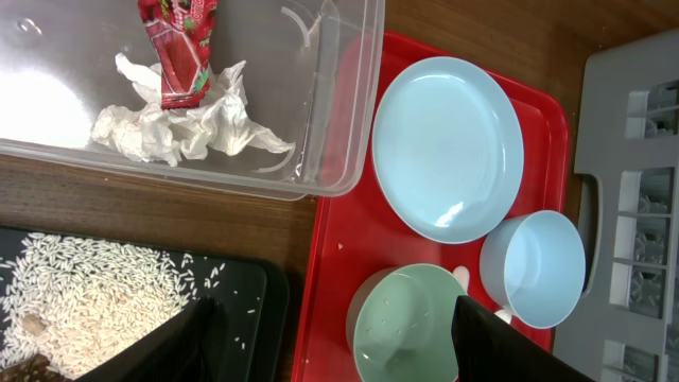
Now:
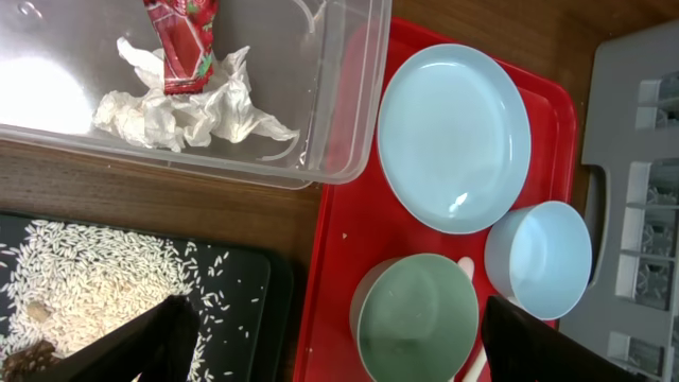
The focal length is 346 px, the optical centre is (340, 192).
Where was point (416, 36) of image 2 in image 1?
[409, 49]
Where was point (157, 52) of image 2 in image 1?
[154, 67]
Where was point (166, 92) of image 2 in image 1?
[163, 107]
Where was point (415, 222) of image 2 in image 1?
[410, 232]
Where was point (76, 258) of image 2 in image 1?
[73, 270]
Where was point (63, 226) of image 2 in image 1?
[59, 239]
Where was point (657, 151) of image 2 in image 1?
[647, 160]
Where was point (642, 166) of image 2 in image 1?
[633, 175]
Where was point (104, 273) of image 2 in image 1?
[100, 285]
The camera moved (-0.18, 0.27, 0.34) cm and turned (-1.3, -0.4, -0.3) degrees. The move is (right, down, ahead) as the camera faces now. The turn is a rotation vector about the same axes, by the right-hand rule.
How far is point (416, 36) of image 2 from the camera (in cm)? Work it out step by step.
Same point in image 1: (409, 49)
Lens distortion: small
With the camera's turn undone = (409, 49) rotated by (1.3, 0.4, 0.3) degrees = (413, 40)
Parallax in y = 40 − 36 = 4 px, too small to triangulate
Estimated depth ≈ 33.0 cm
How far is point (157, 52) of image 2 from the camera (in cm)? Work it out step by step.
Same point in image 1: (154, 67)
Lens distortion: small
With the camera's turn undone = (154, 67) rotated by (1.3, 0.4, 0.3) degrees = (156, 58)
Parallax in y = 58 − 52 = 6 px, too small to triangulate
Estimated depth ≈ 23.3 cm
